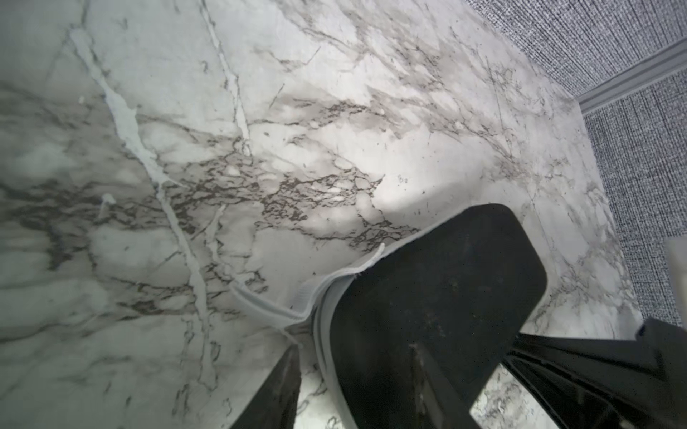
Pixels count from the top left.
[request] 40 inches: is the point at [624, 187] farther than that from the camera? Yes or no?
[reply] No
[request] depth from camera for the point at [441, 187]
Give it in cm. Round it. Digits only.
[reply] 22
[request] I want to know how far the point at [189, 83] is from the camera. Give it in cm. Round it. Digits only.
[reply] 12
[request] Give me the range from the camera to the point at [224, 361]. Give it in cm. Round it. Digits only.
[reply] 11
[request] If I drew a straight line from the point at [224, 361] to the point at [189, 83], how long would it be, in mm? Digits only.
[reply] 130
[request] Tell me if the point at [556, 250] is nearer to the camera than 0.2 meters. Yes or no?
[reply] No
